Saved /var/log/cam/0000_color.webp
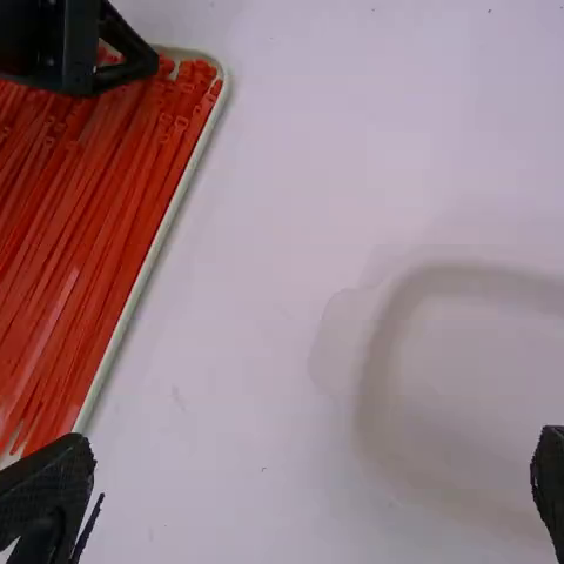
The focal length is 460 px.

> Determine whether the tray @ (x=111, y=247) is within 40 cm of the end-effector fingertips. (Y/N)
Y
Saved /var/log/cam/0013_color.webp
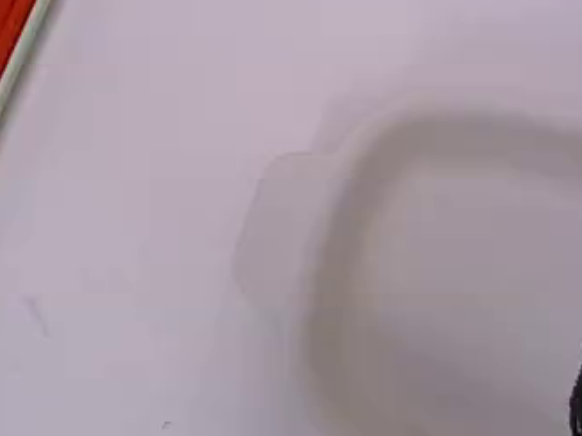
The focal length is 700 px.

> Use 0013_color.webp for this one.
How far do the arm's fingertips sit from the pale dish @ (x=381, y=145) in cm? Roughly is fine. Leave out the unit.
19
